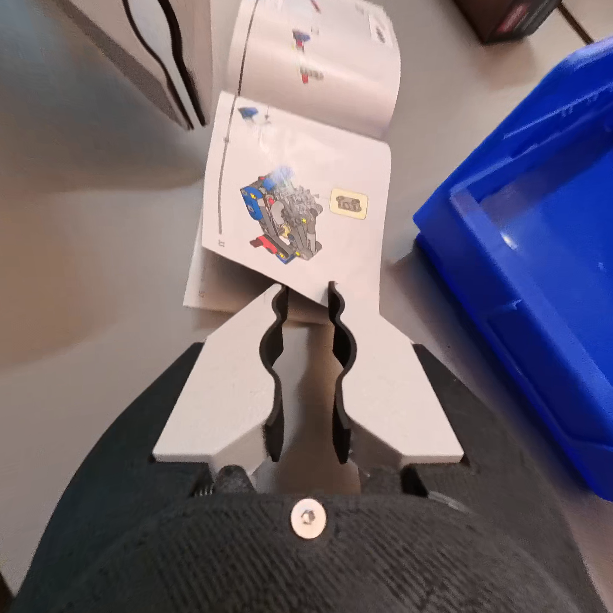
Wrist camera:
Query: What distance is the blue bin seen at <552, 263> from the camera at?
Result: It's 21.3 cm away.
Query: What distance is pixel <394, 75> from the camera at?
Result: It's 18.8 cm away.
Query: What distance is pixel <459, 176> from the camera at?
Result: It's 13.3 cm away.
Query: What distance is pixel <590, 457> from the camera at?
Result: It's 14.2 cm away.
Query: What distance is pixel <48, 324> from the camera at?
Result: It's 12.8 cm away.
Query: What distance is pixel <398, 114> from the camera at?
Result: It's 21.8 cm away.
